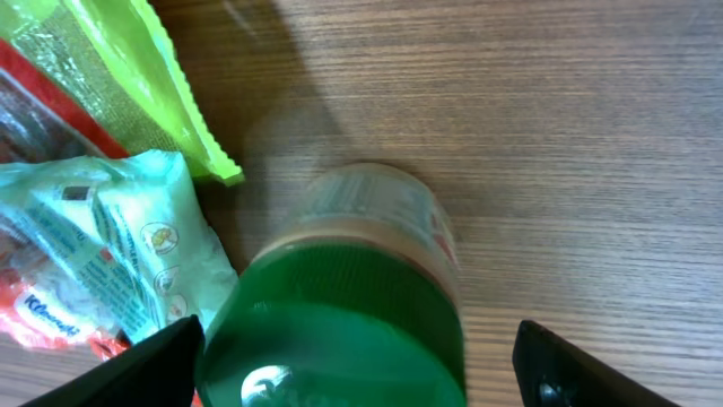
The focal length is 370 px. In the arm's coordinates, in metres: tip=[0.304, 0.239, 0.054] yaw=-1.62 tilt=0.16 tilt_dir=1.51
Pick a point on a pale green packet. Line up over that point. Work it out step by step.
Pale green packet: at (106, 213)
Where the gripper would land: (357, 336)
Offset right in the image ≈ -0.091 m
Offset up in the image ≈ 0.016 m
Image right, in the arm's axes = (cos(yaw), sin(yaw)) = (cos(-1.62), sin(-1.62)) = (-0.049, -0.999)
Image up, in the arm's axes = (-sin(yaw), cos(yaw)) = (0.999, -0.049)
Move = offset right × image right + offset up × image up = -0.091 × (-0.049, -0.999) + 0.016 × (0.999, -0.049) = (0.020, 0.090) m
Goal = tip + move = (0.304, 0.239) + (0.020, 0.090) = (0.324, 0.329) m
Length of the move = √(0.020² + 0.090²) = 0.092 m
Lined up already (within 0.02 m)? 0.092 ≥ 0.02, so no
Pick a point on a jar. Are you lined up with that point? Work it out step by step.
Jar: at (334, 334)
Where the gripper would land: (357, 336)
Offset right in the image ≈ -0.002 m
Offset up in the image ≈ 0.016 m
Image right, in the arm's axes = (cos(yaw), sin(yaw)) = (cos(-1.62), sin(-1.62)) = (-0.049, -0.999)
Image up, in the arm's axes = (-sin(yaw), cos(yaw)) = (0.999, -0.049)
Move = offset right × image right + offset up × image up = -0.002 × (-0.049, -0.999) + 0.016 × (0.999, -0.049) = (0.016, 0.001) m
Goal = tip + move = (0.304, 0.239) + (0.016, 0.001) = (0.320, 0.240) m
Length of the move = √(0.016² + 0.001²) = 0.016 m
Lined up (within 0.02 m)? 0.016 < 0.02, so yes
